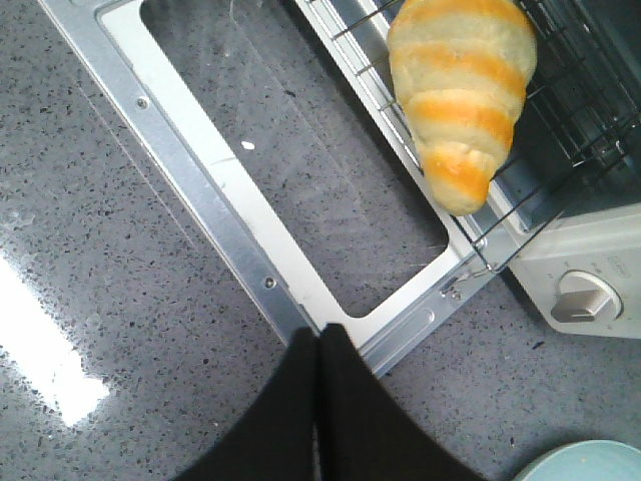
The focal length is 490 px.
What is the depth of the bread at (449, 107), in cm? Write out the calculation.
Real span ≈ 6.0 cm
Endpoints: (403, 107), (522, 107)
Span in the image = 522 − 403 = 119 px
Distance = focal length × real span ÷ span in the image = 490 × 6.0 ÷ 119 = 24.7 cm
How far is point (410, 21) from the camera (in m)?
0.250
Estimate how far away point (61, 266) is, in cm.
27.6
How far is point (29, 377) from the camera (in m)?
0.262
